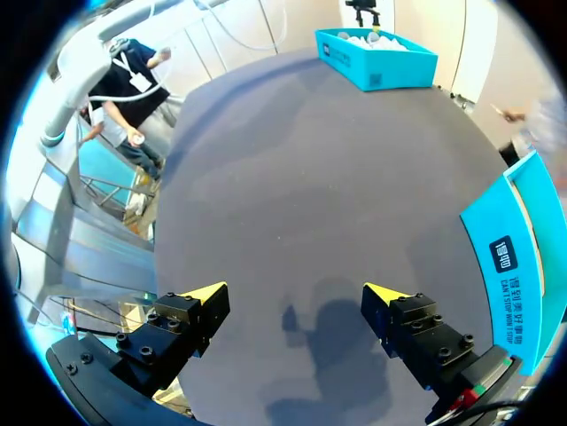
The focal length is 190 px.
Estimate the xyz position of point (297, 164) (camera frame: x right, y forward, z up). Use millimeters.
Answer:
(3, 356, 106)

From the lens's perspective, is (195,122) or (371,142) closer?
(371,142)

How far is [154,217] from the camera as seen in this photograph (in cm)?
144.8

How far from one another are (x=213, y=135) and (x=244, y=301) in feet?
1.46

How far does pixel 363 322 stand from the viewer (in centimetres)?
23.1

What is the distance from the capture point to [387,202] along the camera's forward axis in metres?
0.29

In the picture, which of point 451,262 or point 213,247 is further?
point 213,247

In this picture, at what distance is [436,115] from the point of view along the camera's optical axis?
347mm

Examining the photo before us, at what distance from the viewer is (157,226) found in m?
0.38

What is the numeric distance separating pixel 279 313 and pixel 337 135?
36.1cm

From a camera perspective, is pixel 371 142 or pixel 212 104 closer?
pixel 371 142

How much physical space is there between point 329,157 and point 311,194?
9.0cm

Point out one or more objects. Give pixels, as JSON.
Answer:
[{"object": "shoe-filled box", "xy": [377, 52]}]

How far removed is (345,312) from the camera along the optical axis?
243 millimetres

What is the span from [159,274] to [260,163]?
1.114 feet

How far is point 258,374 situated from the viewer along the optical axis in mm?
222

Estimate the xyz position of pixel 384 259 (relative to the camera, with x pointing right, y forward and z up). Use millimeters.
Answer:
(135, 260, -63)

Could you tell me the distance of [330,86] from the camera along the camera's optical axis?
0.45 m
